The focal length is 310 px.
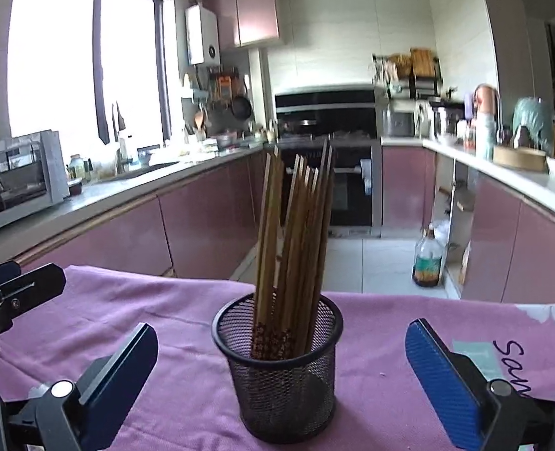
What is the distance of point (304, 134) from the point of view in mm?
2393

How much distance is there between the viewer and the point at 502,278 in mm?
799

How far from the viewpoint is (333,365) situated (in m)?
0.188

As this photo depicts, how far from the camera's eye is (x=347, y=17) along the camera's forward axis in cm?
224.9

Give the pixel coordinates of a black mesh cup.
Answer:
(281, 380)

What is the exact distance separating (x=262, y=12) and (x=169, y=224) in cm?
210.0

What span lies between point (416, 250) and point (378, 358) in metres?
1.533

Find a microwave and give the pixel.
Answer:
(11,182)

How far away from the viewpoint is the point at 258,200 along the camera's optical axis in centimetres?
230.6

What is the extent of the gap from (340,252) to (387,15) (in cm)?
215.8

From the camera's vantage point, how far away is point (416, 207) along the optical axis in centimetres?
215.9

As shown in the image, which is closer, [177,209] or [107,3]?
[177,209]

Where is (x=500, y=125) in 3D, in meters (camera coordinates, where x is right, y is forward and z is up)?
(1.147, 1.215, 0.536)

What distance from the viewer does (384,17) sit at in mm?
2164

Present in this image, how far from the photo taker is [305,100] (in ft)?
8.245

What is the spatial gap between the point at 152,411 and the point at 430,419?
0.236m

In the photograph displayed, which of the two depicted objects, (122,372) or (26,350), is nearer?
(122,372)

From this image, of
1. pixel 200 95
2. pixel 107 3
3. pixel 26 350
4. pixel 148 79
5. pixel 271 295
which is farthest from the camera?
pixel 200 95

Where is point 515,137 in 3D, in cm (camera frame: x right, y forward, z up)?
(96.2, 92.7, 37.1)
